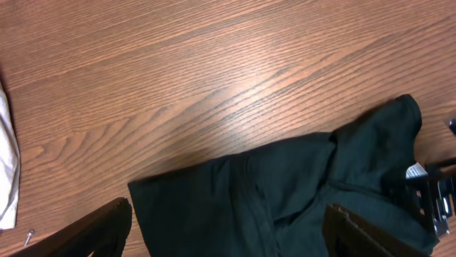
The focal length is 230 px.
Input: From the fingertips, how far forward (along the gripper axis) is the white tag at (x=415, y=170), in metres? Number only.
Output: 0.163
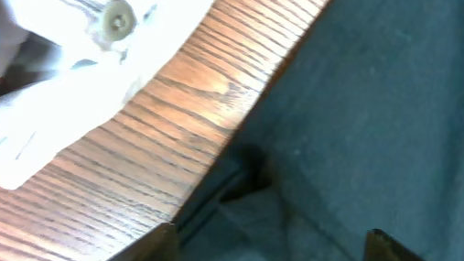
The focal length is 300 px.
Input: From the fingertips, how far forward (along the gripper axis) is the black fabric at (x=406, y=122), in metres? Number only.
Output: 0.091
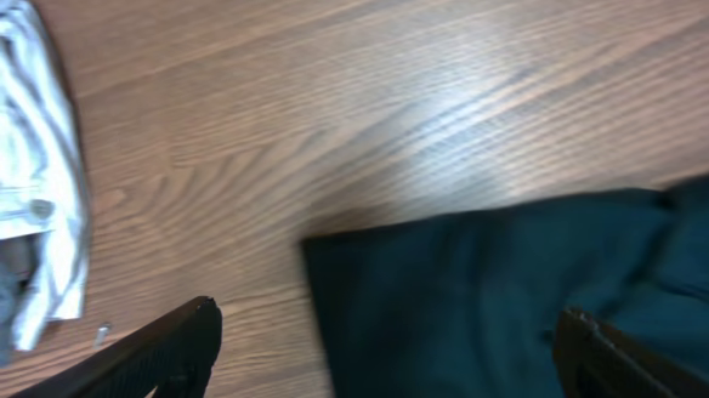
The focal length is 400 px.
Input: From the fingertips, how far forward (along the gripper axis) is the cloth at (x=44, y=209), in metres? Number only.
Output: 0.204
